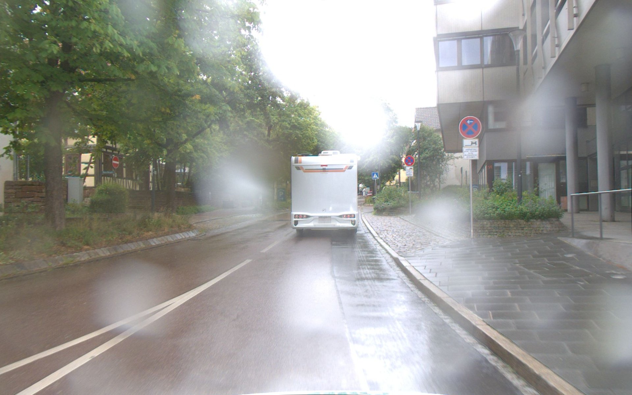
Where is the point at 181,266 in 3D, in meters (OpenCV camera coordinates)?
(-2.81, 1.38, 10.70)

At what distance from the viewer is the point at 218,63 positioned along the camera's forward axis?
14.3 meters

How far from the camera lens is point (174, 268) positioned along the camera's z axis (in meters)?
10.5

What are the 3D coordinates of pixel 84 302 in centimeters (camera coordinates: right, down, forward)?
(-322, 140, 723)

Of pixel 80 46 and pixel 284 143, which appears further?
pixel 284 143

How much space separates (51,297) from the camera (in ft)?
25.0

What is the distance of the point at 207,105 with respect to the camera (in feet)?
59.7

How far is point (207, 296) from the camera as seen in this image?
295 inches

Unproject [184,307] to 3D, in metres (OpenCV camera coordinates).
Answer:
(-1.77, 1.40, 6.88)

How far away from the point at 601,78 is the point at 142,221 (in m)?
15.7

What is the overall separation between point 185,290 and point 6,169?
17.5 m

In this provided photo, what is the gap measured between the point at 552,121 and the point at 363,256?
19531mm

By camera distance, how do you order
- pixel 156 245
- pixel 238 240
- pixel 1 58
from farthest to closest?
1. pixel 238 240
2. pixel 156 245
3. pixel 1 58

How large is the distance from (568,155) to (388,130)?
3603cm

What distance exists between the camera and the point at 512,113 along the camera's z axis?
28027 millimetres

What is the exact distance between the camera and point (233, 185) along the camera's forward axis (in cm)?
5264

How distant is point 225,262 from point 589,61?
13.3m

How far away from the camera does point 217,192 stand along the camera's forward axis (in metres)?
44.3

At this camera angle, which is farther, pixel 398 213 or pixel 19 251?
pixel 398 213

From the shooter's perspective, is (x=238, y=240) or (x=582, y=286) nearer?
(x=582, y=286)

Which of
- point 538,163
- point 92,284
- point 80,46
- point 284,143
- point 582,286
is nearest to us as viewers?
point 582,286

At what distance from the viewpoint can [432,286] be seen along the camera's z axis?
8.21 meters

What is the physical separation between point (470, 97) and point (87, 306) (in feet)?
82.5
